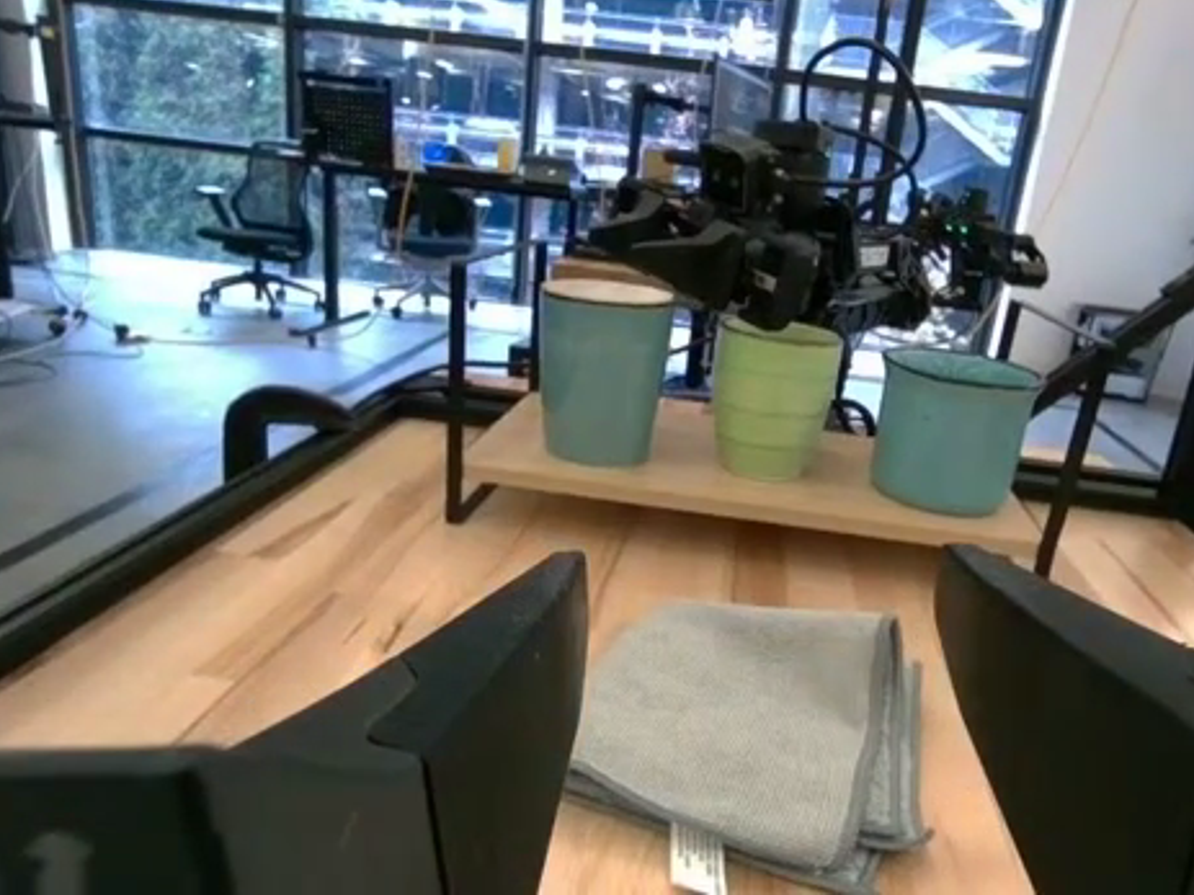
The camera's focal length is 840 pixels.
- What would the teal-blue mug @ (607, 318) measure tip to tip, in millimeters?
- 127 mm, roughly.
- Checking: how far is the cloth @ (751, 715) from my camera right now, in millimeters?
- 384 mm.
- how wide the teal-blue mug @ (607, 318) is, in millimeters?
- Close to 86 mm.
